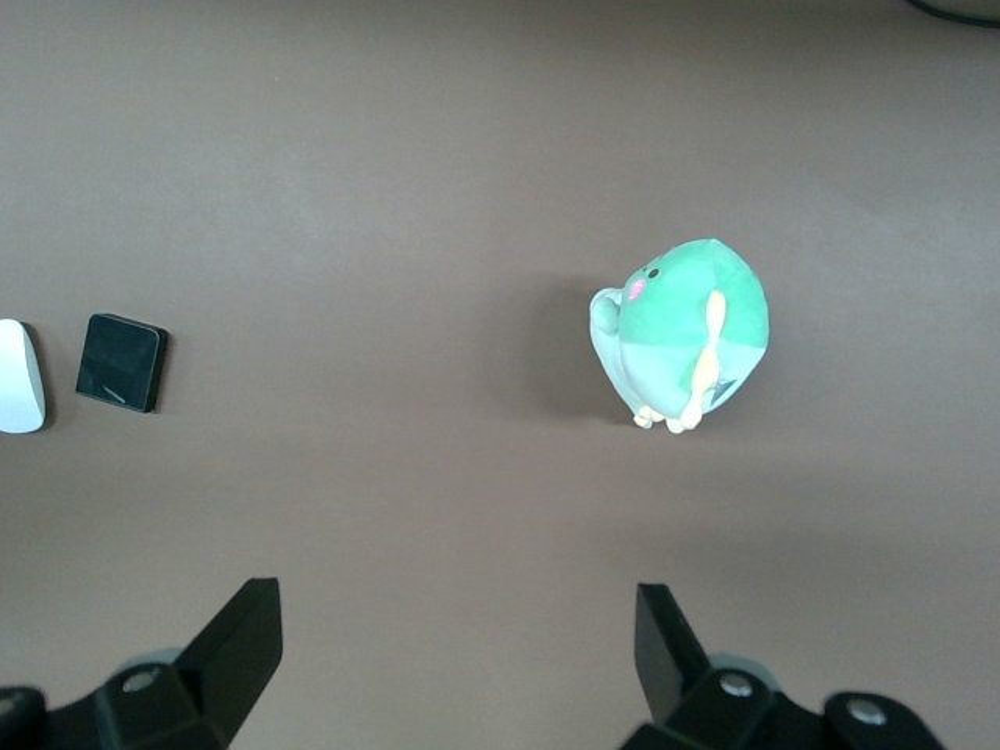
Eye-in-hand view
> How far back from the lens is the plush at (682, 332)?
15.7 inches
> Estimate the plush at (682, 332)'s real width, not how big it looks in the image.
4.4 inches
> Could a parallel gripper set to 6 inches close around the phone at (121, 361)? Return a boolean.
true
> For the log: distance between the phone at (121, 361) and the plush at (682, 332)?
20.6 inches
> If I'm looking through this camera, how far away is the phone at (121, 361)?
23.0 inches
